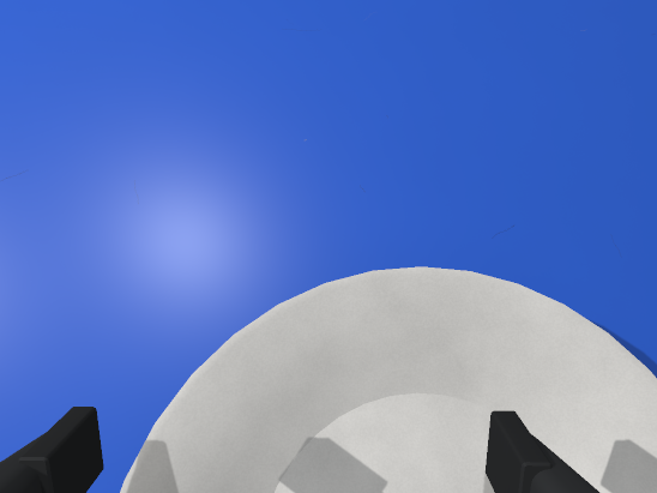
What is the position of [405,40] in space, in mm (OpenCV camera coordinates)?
(39, -104, 225)

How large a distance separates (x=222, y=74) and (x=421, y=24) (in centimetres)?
10.4

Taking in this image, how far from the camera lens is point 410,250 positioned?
19.3cm

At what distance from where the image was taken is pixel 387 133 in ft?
0.686

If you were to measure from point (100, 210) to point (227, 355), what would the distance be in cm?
8.9

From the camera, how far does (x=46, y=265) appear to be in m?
0.181

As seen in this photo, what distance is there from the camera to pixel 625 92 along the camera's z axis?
0.736 ft

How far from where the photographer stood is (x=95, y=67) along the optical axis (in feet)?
0.689

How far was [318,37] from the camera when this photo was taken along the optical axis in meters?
0.223

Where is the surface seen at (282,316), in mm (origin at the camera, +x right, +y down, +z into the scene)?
(-16, 25, 159)

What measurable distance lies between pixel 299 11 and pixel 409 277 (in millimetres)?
150

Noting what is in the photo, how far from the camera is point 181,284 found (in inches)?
7.18

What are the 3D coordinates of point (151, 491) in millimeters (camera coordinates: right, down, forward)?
(-57, 79, 142)

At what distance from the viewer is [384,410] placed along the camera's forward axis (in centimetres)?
16.9

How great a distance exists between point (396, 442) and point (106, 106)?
19.0 cm

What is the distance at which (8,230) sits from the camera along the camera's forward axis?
185mm
